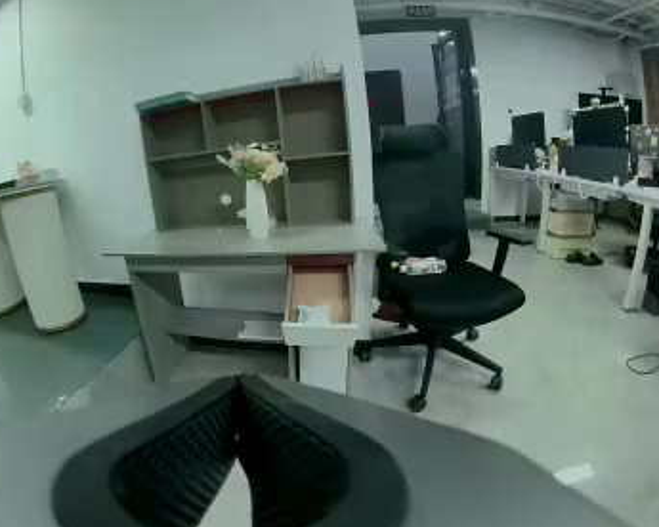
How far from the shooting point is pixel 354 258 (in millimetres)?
922

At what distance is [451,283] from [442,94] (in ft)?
11.511

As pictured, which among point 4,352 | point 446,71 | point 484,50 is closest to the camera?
point 4,352

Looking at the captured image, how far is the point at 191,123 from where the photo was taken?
1.104 m

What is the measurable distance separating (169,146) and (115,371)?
41.06 inches

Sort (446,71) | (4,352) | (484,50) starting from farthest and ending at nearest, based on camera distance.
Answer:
(446,71) > (484,50) > (4,352)

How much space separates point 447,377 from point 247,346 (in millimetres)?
1020

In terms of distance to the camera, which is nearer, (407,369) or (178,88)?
(178,88)

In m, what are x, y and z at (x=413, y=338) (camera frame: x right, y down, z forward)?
(0.417, 0.367, 1.453)

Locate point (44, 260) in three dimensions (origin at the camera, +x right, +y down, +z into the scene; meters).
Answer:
(-1.299, 0.017, 0.927)

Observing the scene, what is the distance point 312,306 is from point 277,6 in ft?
3.969

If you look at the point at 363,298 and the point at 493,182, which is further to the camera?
the point at 493,182

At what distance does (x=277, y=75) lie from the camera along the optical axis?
1.049 m

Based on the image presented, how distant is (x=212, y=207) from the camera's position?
4.094 ft

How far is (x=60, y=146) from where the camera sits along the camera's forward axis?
3.549ft

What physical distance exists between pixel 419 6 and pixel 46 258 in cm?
414.5

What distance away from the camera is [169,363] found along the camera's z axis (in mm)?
1217

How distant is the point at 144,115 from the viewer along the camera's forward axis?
3.244 ft

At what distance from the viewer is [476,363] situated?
4.263ft

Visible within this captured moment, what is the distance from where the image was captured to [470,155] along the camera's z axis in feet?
11.906

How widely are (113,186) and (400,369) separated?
1.726m

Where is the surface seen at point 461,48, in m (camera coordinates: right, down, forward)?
(1.820, -2.592, 3.135)

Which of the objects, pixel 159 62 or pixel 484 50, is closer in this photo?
pixel 159 62
